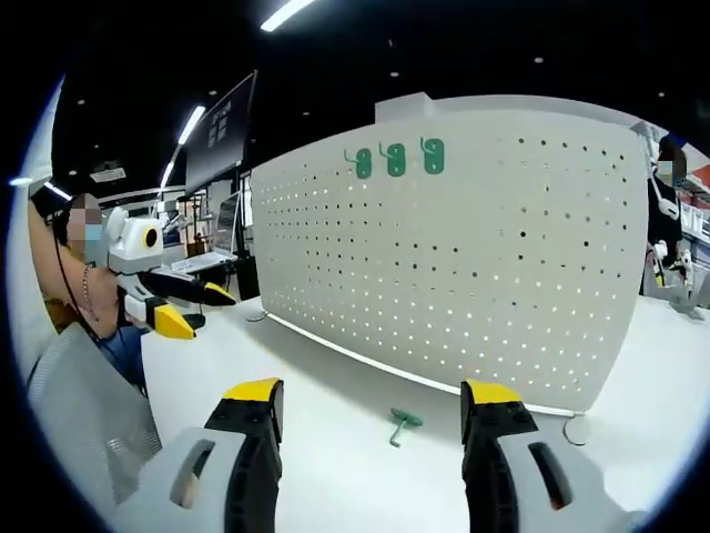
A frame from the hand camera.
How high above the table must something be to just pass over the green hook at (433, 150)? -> Its top is 336 millimeters up.
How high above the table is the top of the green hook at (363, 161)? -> Its top is 333 millimeters up.
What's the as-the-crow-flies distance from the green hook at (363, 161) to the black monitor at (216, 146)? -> ~715 millimeters
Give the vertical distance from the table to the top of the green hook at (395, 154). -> It reaches 334 millimeters.
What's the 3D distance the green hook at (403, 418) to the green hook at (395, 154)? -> The distance is about 334 millimeters.
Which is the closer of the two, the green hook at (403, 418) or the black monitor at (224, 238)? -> Pretty sure it's the green hook.
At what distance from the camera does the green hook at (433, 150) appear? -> That's 244 millimeters.
